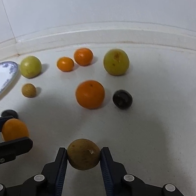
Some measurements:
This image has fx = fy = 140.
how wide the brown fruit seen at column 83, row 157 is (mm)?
I'd estimate 26 millimetres.
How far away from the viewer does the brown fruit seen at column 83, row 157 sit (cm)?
10.5 centimetres or so.
